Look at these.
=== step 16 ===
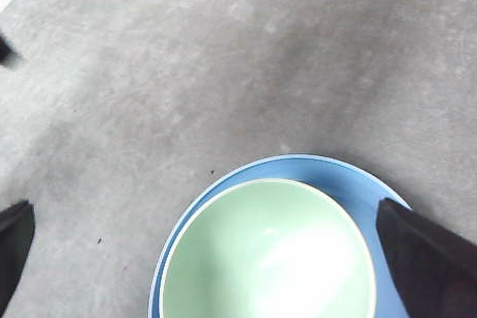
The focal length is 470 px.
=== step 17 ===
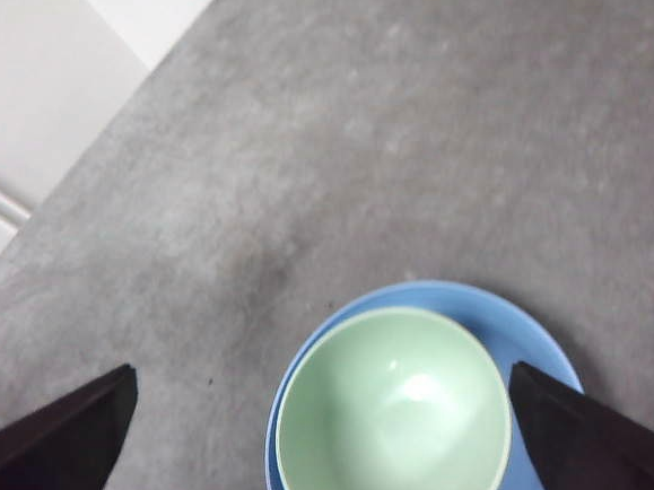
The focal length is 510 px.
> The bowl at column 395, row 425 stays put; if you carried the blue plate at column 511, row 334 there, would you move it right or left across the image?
left
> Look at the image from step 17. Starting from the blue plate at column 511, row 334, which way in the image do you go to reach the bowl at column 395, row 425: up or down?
down
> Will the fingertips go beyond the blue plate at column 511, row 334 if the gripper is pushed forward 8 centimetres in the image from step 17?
No
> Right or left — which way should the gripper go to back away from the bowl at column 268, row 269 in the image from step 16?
left
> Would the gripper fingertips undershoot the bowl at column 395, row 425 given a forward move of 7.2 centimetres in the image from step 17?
Yes
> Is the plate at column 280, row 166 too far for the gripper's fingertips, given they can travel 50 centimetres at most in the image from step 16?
No
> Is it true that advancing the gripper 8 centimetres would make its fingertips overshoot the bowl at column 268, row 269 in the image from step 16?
No
